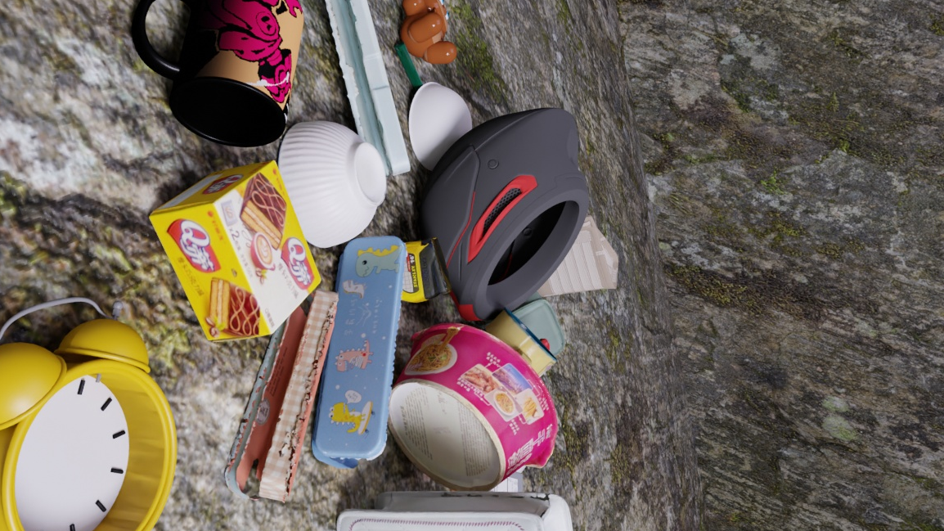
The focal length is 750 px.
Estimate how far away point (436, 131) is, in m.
0.910
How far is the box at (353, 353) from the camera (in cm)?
69.4
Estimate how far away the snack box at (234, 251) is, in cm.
54.6
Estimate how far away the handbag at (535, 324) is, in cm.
101.6
